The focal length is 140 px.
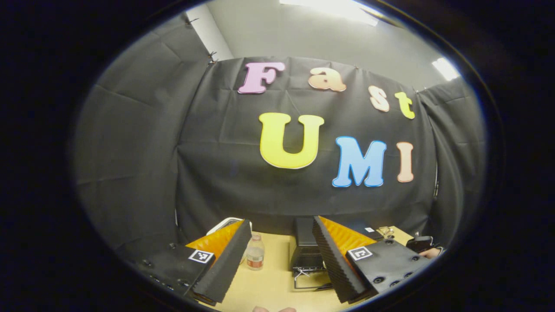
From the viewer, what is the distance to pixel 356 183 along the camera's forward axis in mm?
696

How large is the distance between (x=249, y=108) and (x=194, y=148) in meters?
0.428

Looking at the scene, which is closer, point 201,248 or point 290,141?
point 201,248

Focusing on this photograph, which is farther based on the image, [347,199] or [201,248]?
[347,199]

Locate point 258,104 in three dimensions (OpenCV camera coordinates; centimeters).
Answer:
(-12.0, -38.7, 78.1)

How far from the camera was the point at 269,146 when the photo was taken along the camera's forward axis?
0.736 metres

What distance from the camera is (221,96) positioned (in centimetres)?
78.5

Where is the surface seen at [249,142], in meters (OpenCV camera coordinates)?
(-0.156, -0.107, 0.747)

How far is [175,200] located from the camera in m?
0.640

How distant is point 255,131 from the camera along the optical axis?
0.756 meters

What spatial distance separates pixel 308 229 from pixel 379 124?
0.830m

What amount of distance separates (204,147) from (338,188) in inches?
32.08

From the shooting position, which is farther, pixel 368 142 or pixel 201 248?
pixel 368 142

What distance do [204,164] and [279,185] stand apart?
44.9cm

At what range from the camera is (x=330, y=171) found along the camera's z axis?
71.9 centimetres

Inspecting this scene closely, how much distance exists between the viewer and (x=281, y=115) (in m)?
0.757

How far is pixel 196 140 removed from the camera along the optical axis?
2.381 feet
